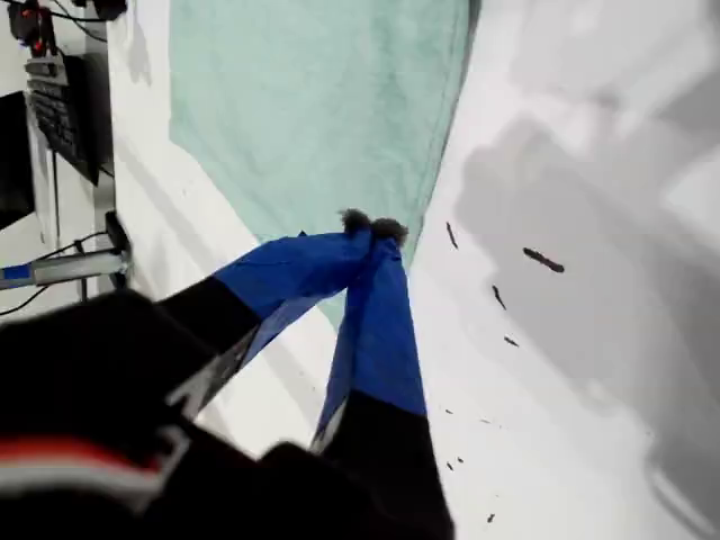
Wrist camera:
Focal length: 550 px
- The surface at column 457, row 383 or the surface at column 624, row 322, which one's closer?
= surface at column 624, row 322
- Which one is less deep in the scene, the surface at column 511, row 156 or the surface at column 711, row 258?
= surface at column 711, row 258
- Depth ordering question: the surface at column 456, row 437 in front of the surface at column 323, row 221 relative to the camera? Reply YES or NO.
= YES
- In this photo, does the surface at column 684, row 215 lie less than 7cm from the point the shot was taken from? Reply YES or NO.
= NO
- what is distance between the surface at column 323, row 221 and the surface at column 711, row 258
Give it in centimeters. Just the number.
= 18.3
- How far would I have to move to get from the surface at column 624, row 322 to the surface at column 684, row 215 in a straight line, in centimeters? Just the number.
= 3.6
